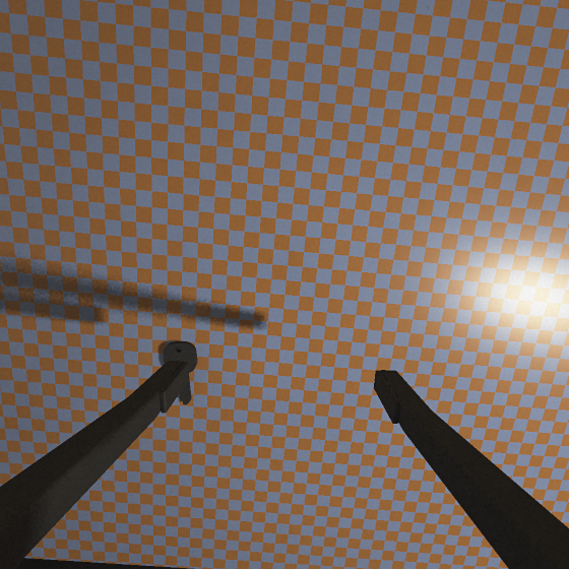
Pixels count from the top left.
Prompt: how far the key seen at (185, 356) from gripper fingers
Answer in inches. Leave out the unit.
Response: 3

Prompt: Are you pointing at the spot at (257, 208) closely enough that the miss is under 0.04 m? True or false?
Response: False

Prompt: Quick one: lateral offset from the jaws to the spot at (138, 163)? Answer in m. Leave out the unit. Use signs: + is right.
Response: -0.09

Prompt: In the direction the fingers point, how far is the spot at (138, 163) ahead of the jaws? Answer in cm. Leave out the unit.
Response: 5

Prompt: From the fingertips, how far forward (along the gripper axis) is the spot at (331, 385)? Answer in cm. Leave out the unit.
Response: 5

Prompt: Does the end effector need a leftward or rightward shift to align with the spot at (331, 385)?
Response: right

